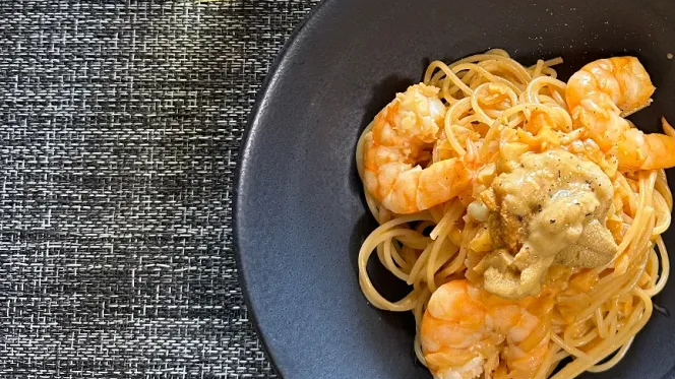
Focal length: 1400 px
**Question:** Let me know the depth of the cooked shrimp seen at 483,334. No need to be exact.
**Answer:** 0.53 m

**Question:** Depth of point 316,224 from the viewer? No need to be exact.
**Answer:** 0.55 m

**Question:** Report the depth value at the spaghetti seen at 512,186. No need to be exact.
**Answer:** 0.51 m

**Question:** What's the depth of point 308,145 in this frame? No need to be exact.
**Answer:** 0.55 m

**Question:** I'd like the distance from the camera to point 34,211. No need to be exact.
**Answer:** 0.59 m

